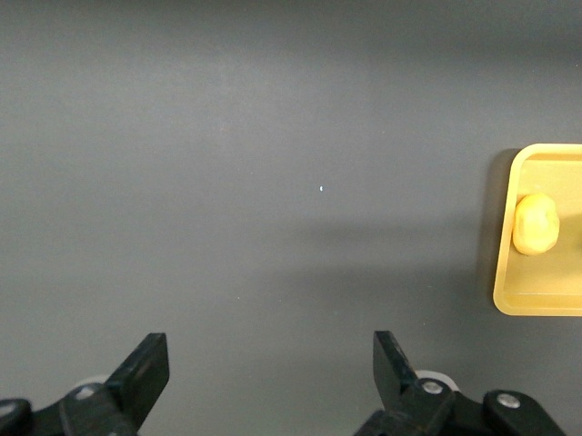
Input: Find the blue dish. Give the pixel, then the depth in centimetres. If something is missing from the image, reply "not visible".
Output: not visible
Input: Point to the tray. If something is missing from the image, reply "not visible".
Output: [505, 273]
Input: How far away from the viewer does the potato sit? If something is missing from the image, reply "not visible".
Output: It's 49.5 centimeters away.
